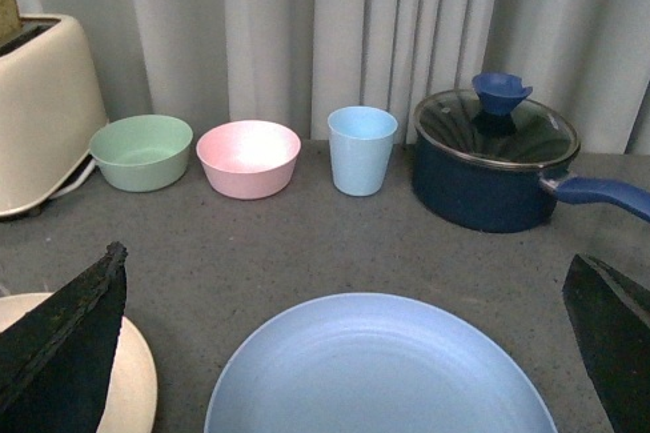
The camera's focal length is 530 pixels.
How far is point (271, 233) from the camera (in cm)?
53.8
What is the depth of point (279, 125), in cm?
64.5
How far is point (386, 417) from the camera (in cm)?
36.3
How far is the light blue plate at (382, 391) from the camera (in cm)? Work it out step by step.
Physical span ≈ 21.4 cm
Opposite edges: (219, 378), (529, 378)
Span in the image = 529 - 219 = 310 px
Distance from the camera = focal length · physical span / span in the image = 530 · 21.4 / 310 = 36.6 cm
